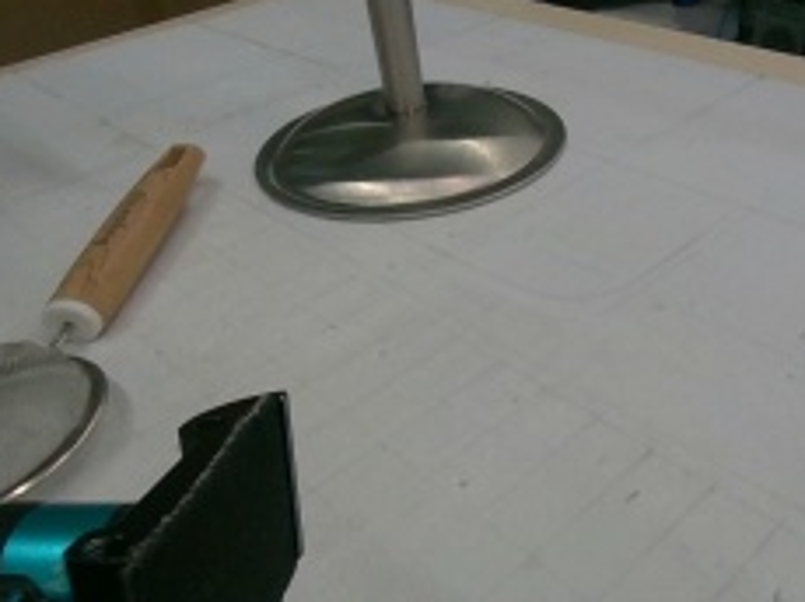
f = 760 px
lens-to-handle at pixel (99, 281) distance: 10.5 inches
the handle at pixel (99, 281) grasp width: 0.8 inches
